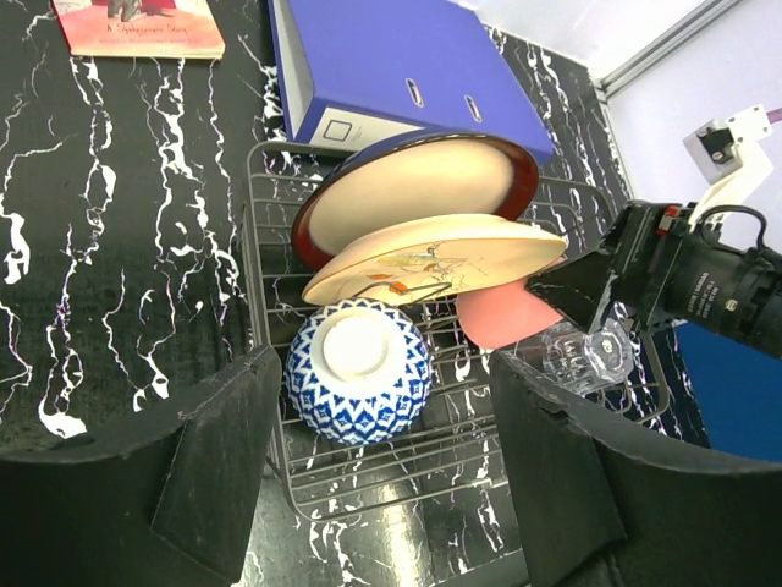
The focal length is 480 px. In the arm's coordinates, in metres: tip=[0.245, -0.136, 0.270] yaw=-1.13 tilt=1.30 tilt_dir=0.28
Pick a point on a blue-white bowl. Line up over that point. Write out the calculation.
Blue-white bowl: pixel (358, 371)
Going straight down, the gripper lands at: (214, 434)
Gap right in the picture ≈ 0.070 m
Gap up in the picture ≈ 0.038 m
Picture right, in the arm's axes = (cos(yaw), sin(yaw)) = (cos(-1.13), sin(-1.13)) = (0.427, -0.904)
Picture up, in the arm's axes = (-sin(yaw), cos(yaw)) = (0.904, 0.427)
Move = gap right × picture right + gap up × picture up = 0.070 × (0.427, -0.904) + 0.038 × (0.904, 0.427) = (0.064, -0.047) m
Goal = tip + move = (0.245, -0.136) + (0.064, -0.047) = (0.309, -0.183) m
Length of the move = √(0.064² + (-0.047)²) = 0.079 m
Lined up already (within 0.02 m)? 0.079 ≥ 0.02, so no
